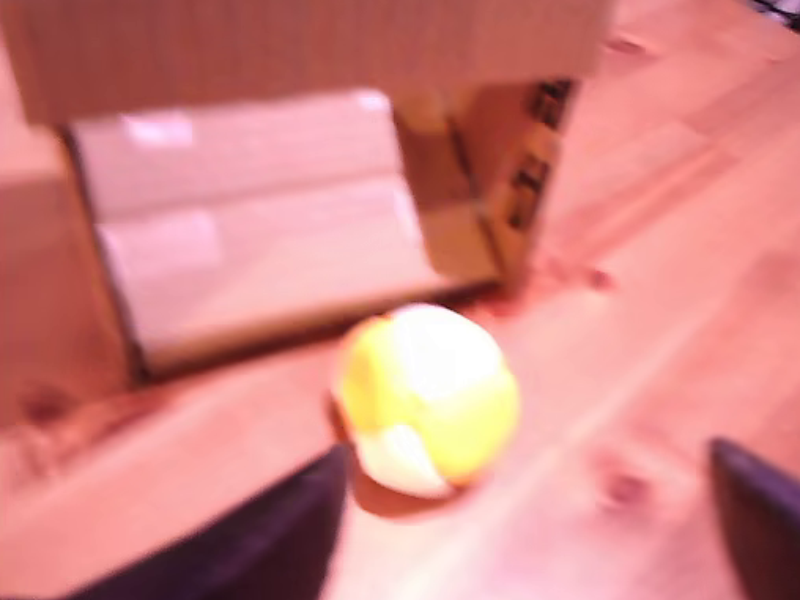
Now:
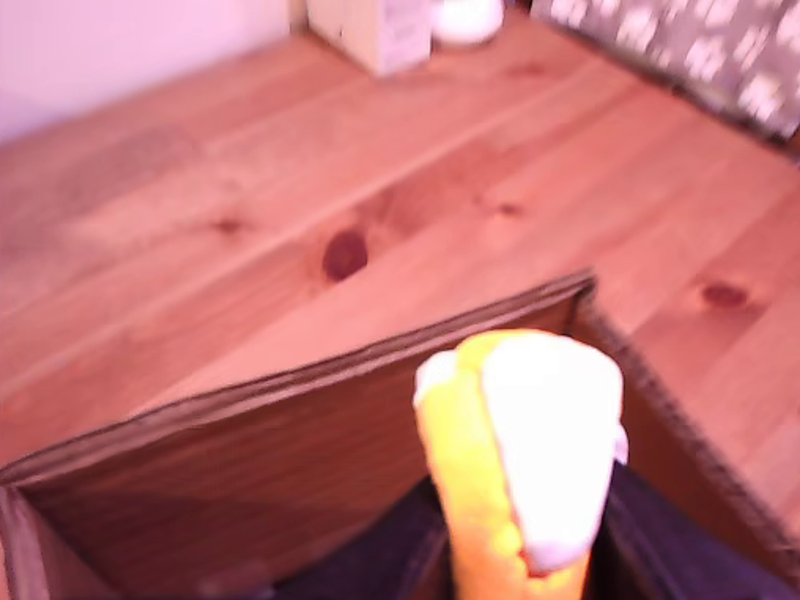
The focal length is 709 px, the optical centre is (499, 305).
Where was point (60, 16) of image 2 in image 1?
out of view
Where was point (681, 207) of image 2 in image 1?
out of view
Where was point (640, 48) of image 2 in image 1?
out of view
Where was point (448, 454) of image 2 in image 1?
moved
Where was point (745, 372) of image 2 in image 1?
[637, 90]
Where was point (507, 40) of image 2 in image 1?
out of view
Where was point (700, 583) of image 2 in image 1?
on the gripper
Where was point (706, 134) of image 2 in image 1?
out of view
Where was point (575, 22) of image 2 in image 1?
out of view
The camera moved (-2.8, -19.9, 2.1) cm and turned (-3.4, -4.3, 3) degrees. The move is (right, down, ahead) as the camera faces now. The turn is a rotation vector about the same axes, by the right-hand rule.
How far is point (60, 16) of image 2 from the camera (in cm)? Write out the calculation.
Same point in image 1: out of view, so can't triangulate
Depth ≈ 43.9 cm
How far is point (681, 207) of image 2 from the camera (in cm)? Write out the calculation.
Same point in image 1: out of view, so can't triangulate
Depth ≈ 48.2 cm
